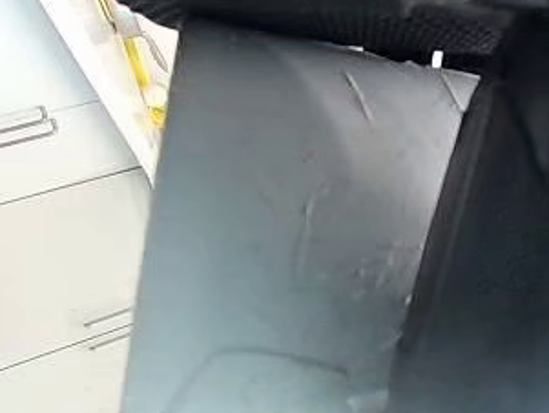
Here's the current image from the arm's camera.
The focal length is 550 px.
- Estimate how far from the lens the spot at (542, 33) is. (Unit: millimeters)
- 58 millimeters.
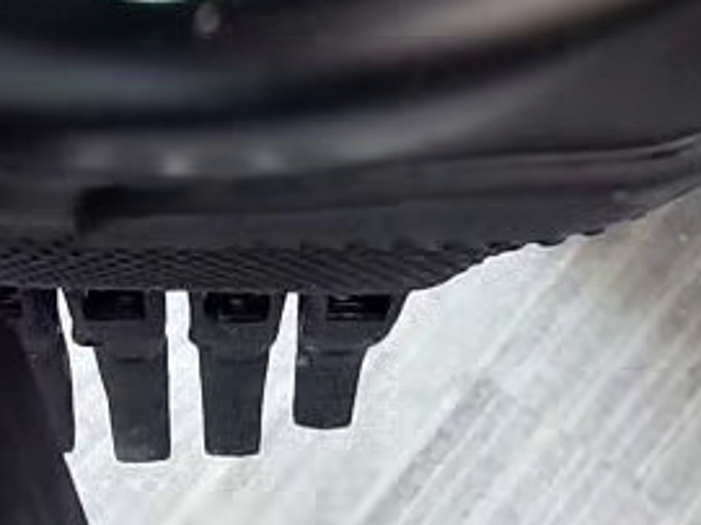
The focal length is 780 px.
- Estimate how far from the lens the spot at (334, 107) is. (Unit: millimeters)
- 60 millimeters.
